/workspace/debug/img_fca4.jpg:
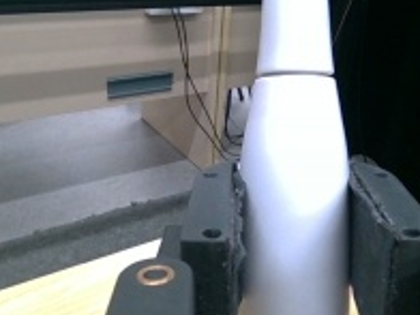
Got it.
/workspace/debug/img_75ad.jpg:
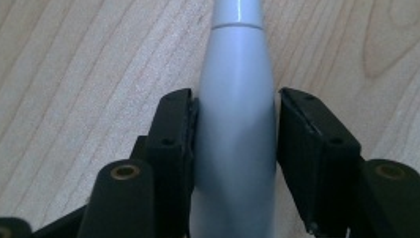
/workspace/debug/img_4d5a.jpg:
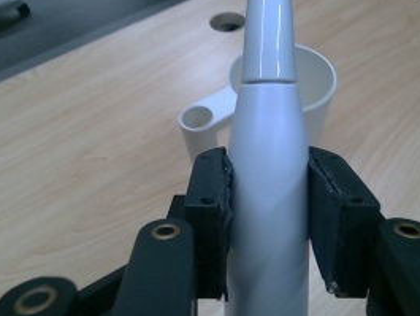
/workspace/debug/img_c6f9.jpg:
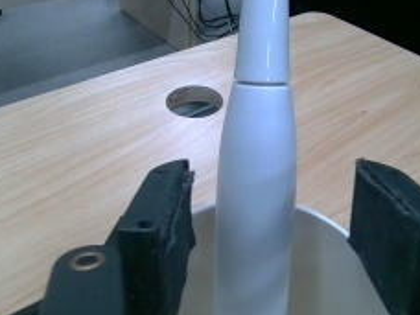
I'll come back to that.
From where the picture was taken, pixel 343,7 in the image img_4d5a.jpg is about 17.8 in away.
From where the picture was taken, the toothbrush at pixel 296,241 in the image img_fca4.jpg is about 3.6 in away.
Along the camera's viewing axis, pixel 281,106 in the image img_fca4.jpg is 3.9 in out.
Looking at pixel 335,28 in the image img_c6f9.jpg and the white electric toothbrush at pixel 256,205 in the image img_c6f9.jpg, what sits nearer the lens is the white electric toothbrush at pixel 256,205 in the image img_c6f9.jpg.
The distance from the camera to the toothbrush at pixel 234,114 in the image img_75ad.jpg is 3.4 in.
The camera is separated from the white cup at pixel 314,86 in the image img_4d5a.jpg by 10.0 in.
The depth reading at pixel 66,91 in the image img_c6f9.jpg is 14.1 in.
